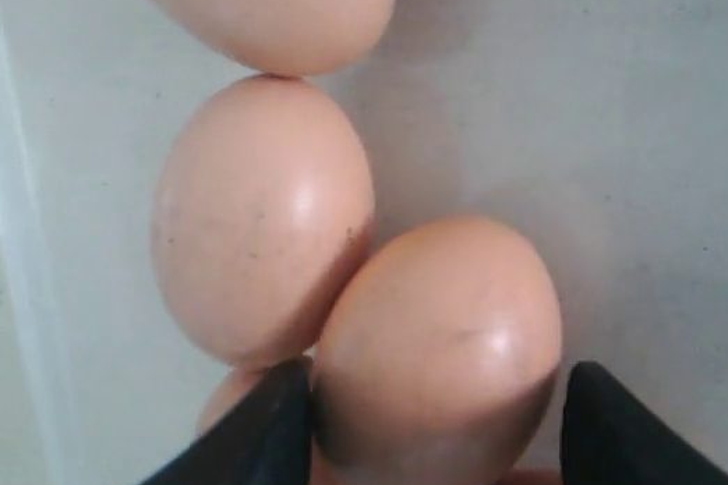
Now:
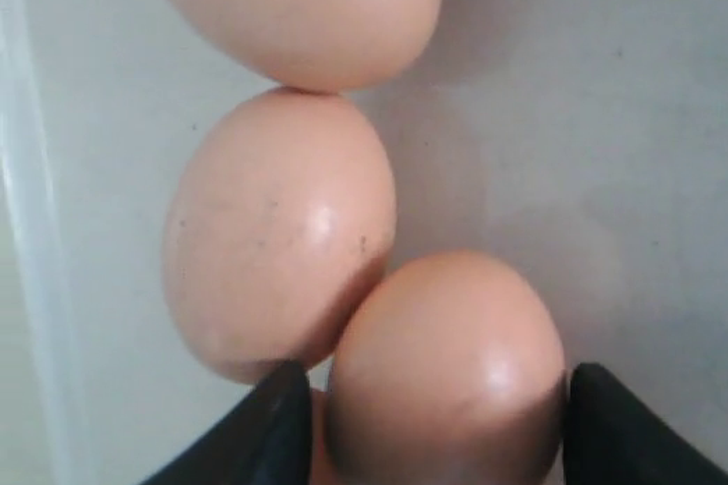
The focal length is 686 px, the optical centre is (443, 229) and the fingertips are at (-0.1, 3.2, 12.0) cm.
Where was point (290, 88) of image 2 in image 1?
[262, 74]
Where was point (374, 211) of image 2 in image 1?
[353, 197]
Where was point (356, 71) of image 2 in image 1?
[319, 59]
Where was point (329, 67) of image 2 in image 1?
[295, 55]
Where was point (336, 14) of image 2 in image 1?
[298, 0]
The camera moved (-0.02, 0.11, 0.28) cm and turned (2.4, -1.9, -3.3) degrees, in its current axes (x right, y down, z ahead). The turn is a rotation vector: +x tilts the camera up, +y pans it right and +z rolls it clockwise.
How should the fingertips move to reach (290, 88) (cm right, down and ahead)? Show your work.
Same point in image 1: (262, 74)
Lens distortion: small, but the shift is too small to rely on once the turn is undone
Depth by eye ≈ 12.2 cm
Right of the camera = (x − centre x) × depth ÷ focal length = (290 − 443) × 12.2 ÷ 686 = -2.7 cm
Down from the camera = (y − centre y) × depth ÷ focal length = (88 − 229) × 12.2 ÷ 686 = -2.5 cm
From the fingertips = (right, down, depth) − fingertips = (-2.7, -2.5, 12.2) − (-0.1, 3.2, 12.0) = (-2.6, -5.7, 0.2) cm
Would closing now pinch that exact spot? no
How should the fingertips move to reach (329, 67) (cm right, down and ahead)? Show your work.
Same point in image 1: (295, 55)
Lens distortion: small
Without the rotation = (295, 55) rotated by (-2.4, 1.9, 3.3) degrees = (329, 79)
Parallax in y = 79 − 67 = 12 px
Pixels from centre = 79 − 229 = -150 px
Depth = (focal length × move down − pixels from centre × move ahead) ÷ parallax = (686 × 0.11 − (-150) × 0.28) ÷ 12 = (75.46 − (-42)) ÷ 12 = 117.46 ÷ 12 = 9.8 cm
Right of the camera = (x − centre x) × depth ÷ focal length = (329 − 443) × 9.8 ÷ 686 = -1.6 cm
Down from the camera = (y − centre y) × depth ÷ focal length = (67 − 229) × 9.8 ÷ 686 = -2.3 cm
From the fingertips = (right, down, depth) − fingertips = (-1.6, -2.3, 9.8) − (-0.1, 3.2, 12.0) = (-1.5, -5.5, -2.2) cm
Would closing now pinch that exact spot? no
